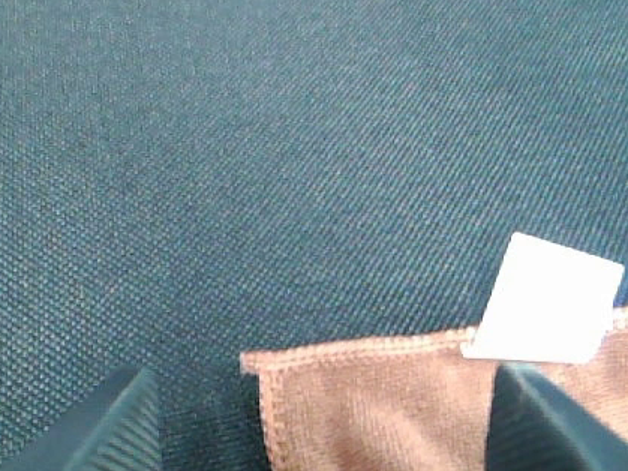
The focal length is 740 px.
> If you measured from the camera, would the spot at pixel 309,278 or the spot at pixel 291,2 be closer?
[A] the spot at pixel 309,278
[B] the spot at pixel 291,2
A
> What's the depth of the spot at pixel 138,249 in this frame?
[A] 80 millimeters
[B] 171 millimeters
B
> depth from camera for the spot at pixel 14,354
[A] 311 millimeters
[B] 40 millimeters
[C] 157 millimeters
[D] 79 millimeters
C
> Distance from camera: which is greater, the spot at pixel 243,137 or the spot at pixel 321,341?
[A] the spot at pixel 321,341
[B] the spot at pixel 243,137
B
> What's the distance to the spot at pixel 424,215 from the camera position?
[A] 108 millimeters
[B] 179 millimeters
B
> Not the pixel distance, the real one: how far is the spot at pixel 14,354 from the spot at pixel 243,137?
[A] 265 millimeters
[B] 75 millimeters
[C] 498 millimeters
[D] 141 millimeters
B
